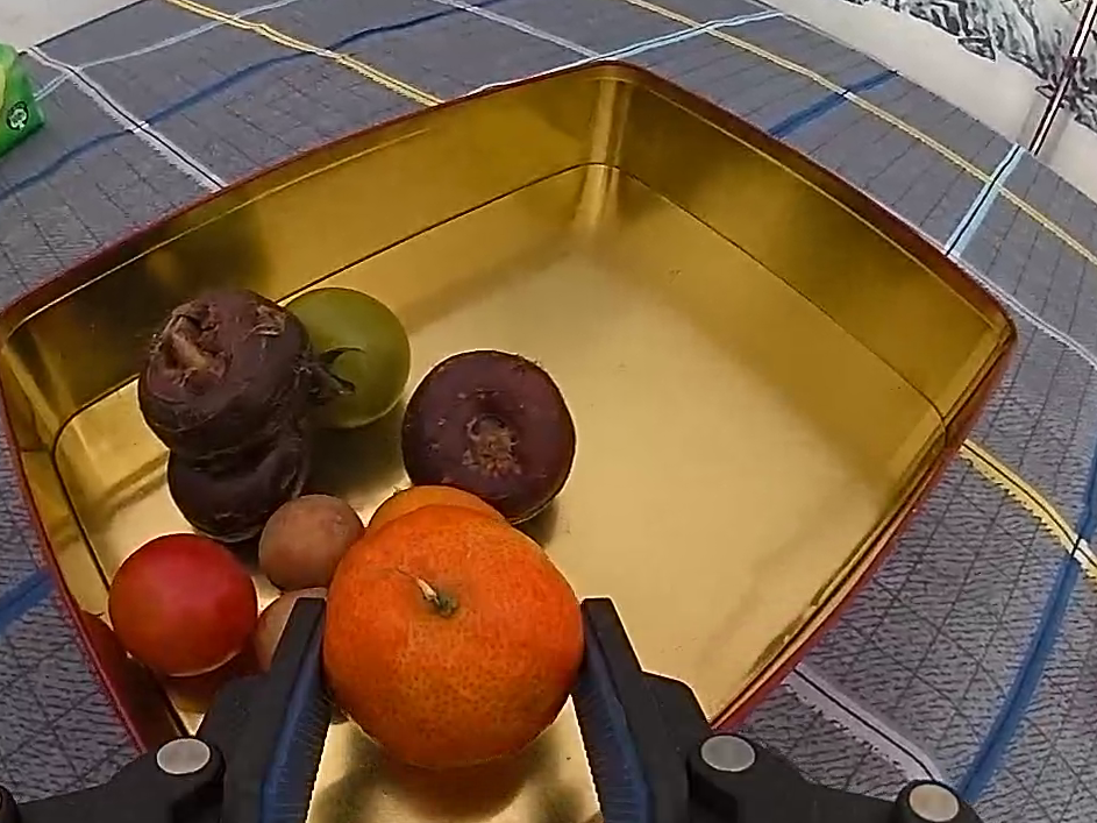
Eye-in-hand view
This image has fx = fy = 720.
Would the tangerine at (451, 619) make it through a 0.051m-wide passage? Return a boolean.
true
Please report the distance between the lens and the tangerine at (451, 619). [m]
0.096
